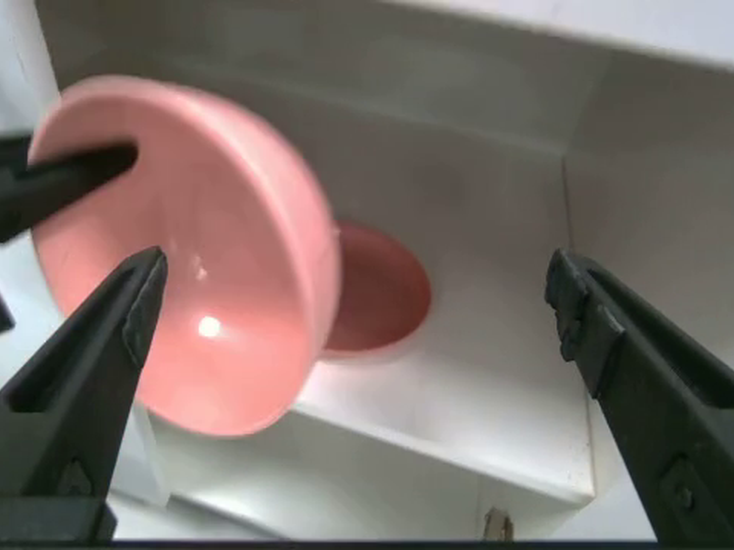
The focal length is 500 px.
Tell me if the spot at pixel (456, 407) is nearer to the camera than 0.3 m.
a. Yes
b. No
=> b
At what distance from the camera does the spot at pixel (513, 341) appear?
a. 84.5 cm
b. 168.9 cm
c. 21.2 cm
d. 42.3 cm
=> d
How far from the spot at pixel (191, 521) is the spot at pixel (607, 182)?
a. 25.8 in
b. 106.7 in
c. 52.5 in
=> a
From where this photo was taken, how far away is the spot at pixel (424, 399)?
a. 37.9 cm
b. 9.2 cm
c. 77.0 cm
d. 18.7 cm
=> a
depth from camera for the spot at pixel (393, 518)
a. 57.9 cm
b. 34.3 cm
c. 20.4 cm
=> a
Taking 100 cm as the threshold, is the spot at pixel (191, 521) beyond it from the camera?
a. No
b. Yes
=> a
